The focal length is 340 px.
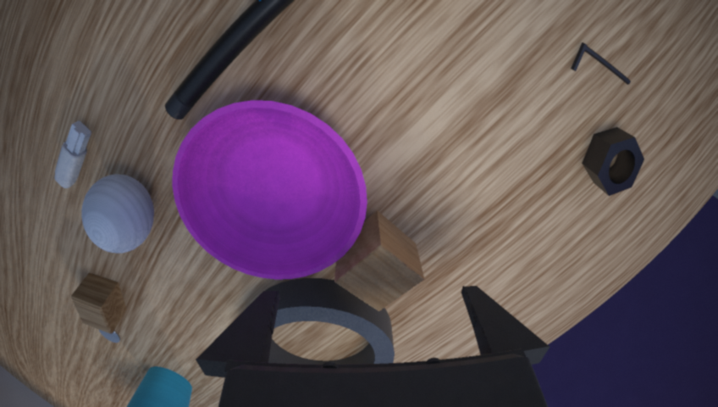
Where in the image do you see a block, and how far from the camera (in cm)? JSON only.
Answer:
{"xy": [379, 264], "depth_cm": 15.8}

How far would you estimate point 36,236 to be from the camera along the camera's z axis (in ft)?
0.62

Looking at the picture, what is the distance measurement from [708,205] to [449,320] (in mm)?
510

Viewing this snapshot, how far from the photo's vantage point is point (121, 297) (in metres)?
0.21

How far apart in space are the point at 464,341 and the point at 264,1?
0.823ft

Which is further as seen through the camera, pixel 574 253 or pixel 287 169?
pixel 574 253

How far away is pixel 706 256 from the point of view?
313 mm

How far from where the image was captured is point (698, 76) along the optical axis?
0.440 feet

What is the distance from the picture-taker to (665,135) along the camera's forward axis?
6.14 inches

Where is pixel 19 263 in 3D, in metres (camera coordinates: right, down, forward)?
(-0.318, 0.056, 0.206)

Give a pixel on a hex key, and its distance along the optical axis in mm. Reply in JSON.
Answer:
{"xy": [599, 58], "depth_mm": 135}

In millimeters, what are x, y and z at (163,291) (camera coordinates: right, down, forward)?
(-139, 62, 212)

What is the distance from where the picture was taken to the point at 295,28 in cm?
13.5

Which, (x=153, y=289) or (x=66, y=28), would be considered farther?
(x=153, y=289)

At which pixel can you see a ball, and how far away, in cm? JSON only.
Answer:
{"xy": [118, 214], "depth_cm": 13.9}

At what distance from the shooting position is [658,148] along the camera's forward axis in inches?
6.33

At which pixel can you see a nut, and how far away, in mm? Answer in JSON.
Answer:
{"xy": [621, 165], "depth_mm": 160}

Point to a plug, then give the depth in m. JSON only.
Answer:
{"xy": [72, 155], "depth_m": 0.145}

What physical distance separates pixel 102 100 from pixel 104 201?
58 millimetres

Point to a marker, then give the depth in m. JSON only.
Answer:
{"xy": [223, 54], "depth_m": 0.128}

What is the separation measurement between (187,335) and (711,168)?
43.9 cm

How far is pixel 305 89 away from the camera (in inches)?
5.85

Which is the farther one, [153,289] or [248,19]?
[153,289]
